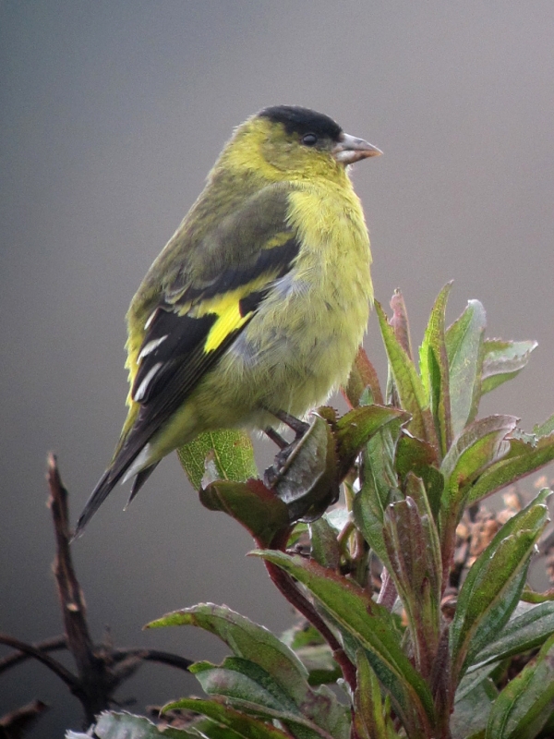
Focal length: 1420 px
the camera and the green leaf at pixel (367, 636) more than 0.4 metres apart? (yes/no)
No

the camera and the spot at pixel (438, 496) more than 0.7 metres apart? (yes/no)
No

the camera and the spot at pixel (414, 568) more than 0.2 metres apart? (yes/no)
Yes

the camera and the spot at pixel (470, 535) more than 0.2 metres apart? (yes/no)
Yes

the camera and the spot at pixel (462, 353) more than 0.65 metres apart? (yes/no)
No

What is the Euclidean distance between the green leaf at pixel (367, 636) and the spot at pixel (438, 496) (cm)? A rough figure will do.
4 centimetres

